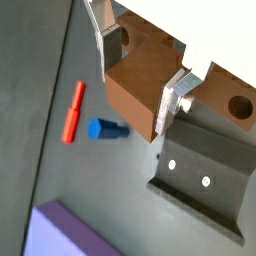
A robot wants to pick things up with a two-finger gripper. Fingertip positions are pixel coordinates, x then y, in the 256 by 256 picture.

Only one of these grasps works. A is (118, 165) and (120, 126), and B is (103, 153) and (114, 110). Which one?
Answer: B

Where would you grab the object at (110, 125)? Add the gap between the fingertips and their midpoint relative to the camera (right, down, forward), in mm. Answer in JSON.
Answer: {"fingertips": [[104, 149], [107, 111]], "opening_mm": 42, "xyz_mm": [-28, 1, 232]}

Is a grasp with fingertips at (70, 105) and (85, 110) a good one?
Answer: Yes

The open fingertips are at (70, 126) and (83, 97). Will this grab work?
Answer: No

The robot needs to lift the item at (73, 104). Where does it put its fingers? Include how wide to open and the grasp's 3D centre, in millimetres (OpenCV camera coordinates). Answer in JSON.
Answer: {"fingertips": [[68, 106], [86, 119]], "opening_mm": 57, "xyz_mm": [-105, -26, 341]}

